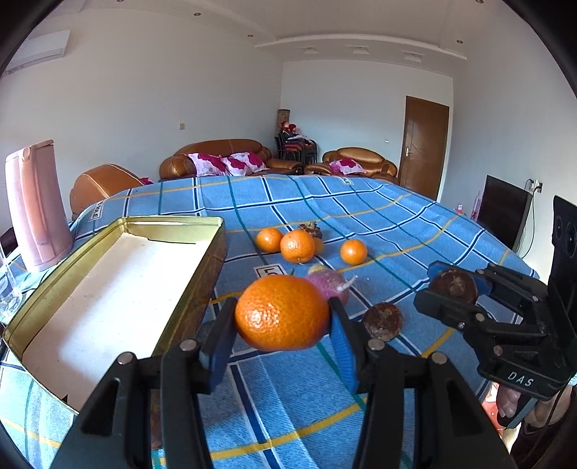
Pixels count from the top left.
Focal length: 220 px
- brown fruit in frame: Y
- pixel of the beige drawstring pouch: Beige drawstring pouch not found
- the gold tin at column 220, row 231 depth from viewpoint (mm): 271
